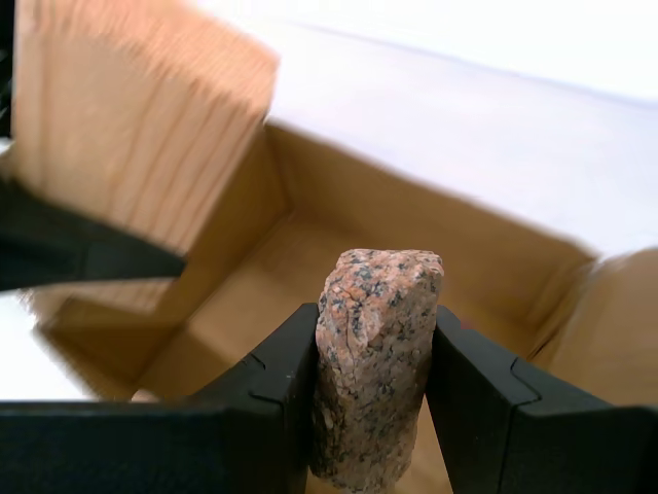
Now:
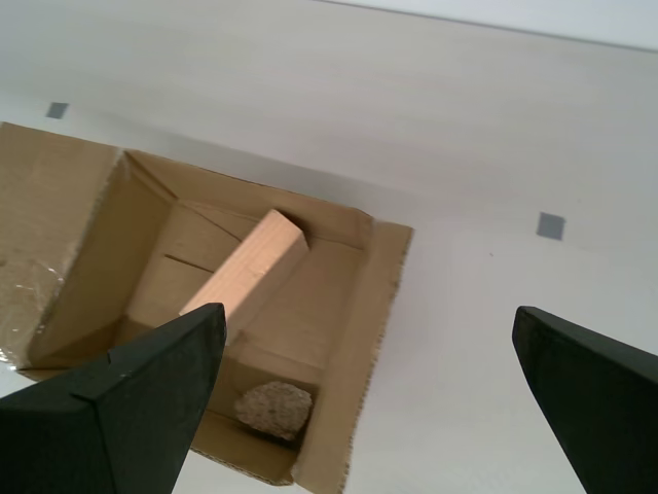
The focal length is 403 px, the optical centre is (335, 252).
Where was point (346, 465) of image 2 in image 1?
out of view
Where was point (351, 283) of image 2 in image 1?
hidden
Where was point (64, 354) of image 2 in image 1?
[97, 337]
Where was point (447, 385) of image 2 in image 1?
out of view
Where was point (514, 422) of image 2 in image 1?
out of view
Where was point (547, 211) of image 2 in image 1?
out of view
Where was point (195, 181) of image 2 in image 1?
[331, 181]
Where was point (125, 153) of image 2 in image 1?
[266, 127]
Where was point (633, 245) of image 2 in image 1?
out of view
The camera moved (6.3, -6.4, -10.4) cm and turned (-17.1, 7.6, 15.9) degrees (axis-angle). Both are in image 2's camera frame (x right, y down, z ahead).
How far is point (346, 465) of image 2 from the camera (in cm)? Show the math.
In image 1: out of view, so can't triangulate
Depth by eye ≈ 20.1 cm
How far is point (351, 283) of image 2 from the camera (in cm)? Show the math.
In image 1: hidden, so can't triangulate
Depth by eye ≈ 39.6 cm
